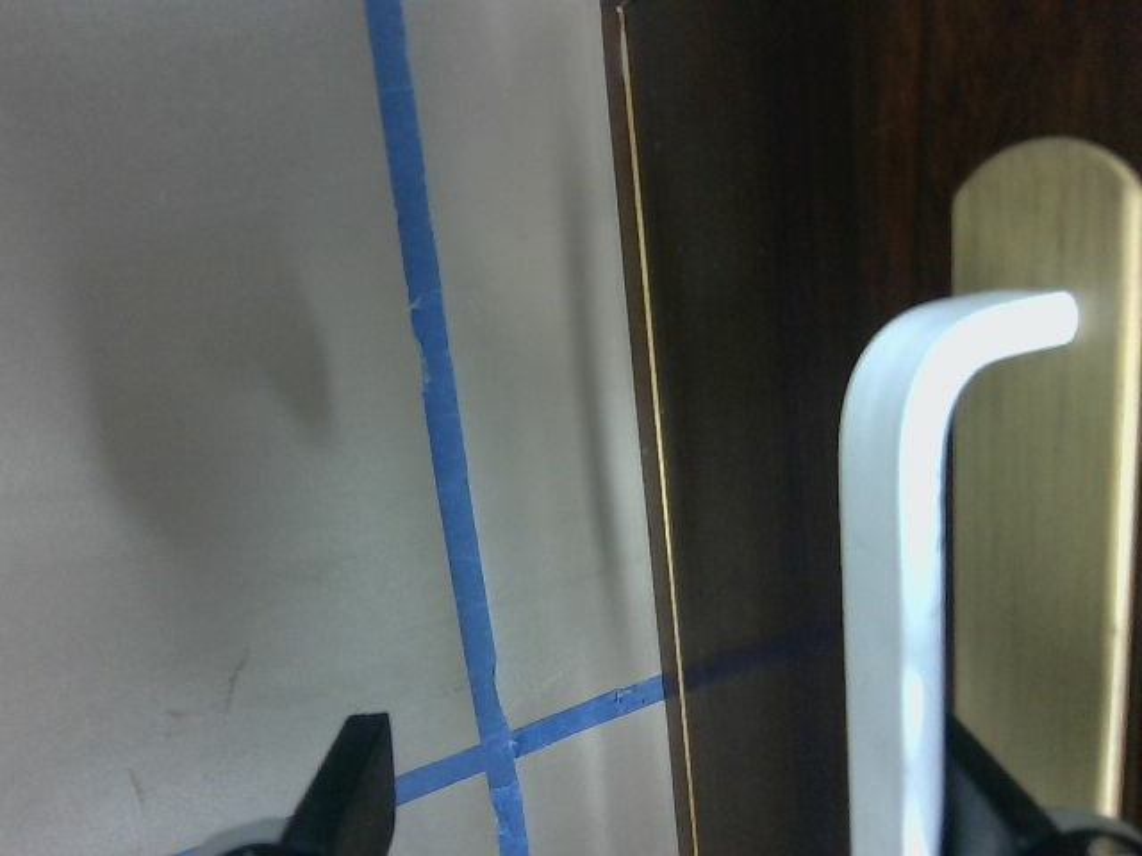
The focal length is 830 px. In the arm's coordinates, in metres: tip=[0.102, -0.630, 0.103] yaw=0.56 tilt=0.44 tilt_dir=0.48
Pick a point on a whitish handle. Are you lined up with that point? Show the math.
Whitish handle: pixel (910, 375)
Spot straight below the gripper: (469, 572)
Gap right in the picture ≈ 0.019 m
Gap up in the picture ≈ 0.070 m
Picture right, in the arm's axes = (cos(yaw), sin(yaw)) = (cos(0.56), sin(0.56)) = (0.847, 0.531)
Picture up, in the arm's axes = (-sin(yaw), cos(yaw)) = (-0.531, 0.847)
Move = gap right * picture right + gap up * picture up = 0.019 * (0.847, 0.531) + 0.070 * (-0.531, 0.847) = (-0.021, 0.069) m
Goal = tip + move = (0.102, -0.630) + (-0.021, 0.069) = (0.081, -0.561) m
Distance to move = sqrt((-0.021)^2 + 0.069^2) = 0.072 m
Lined up (within 0.02 m)? 0.072 >= 0.02, so no
